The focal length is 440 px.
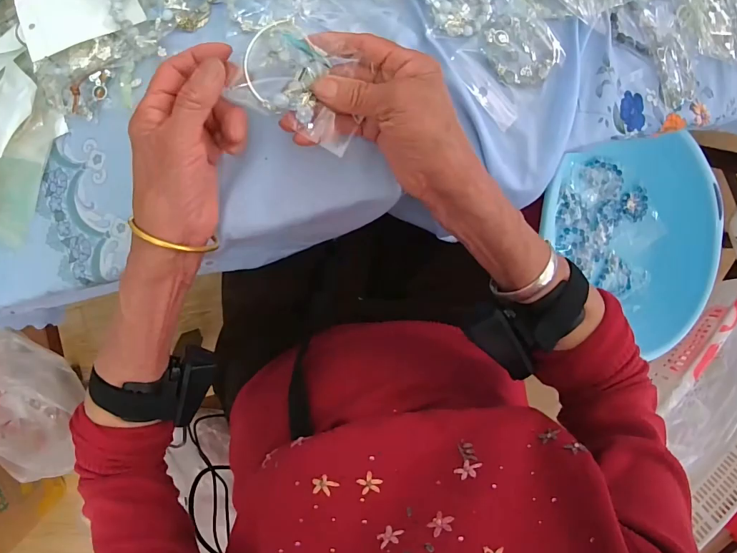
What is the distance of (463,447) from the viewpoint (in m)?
0.268

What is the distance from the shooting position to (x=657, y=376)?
2.045 ft

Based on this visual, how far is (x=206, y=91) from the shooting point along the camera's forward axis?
228 mm

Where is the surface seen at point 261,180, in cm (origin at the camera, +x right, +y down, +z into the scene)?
(-7.6, -6.9, 30.5)

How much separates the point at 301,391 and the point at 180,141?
0.240 metres

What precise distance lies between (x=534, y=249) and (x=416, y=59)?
0.140 metres

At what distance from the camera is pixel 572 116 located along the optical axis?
309mm

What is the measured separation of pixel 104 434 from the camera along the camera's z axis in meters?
0.262

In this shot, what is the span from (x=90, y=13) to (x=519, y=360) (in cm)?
42.5

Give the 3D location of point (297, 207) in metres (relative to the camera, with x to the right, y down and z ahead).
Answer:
(-0.051, -0.050, 0.310)

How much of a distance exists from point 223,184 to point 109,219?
9.9cm

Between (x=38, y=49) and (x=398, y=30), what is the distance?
0.907 ft

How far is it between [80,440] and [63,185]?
8.27 inches

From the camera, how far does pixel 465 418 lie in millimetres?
292

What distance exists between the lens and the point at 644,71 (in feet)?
1.046

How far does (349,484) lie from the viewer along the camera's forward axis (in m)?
0.252

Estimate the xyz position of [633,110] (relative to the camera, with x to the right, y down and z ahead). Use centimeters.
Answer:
(24.9, -14.0, 32.4)

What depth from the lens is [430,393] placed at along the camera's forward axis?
364mm
